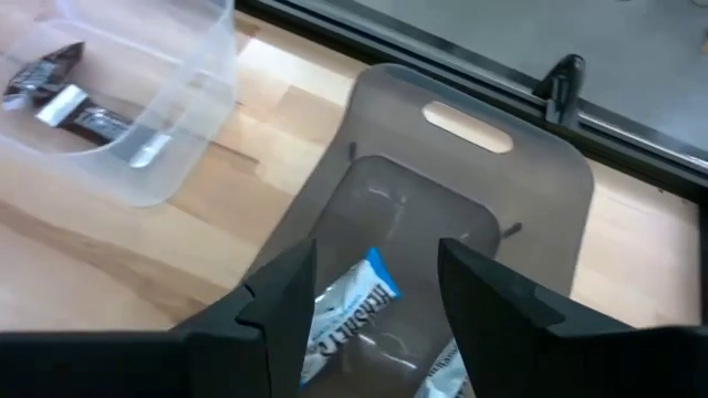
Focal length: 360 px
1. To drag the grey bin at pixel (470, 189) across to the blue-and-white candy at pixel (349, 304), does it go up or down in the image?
down
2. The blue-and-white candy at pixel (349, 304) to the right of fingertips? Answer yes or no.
No.
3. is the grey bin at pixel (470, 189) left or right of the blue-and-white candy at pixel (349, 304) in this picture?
right
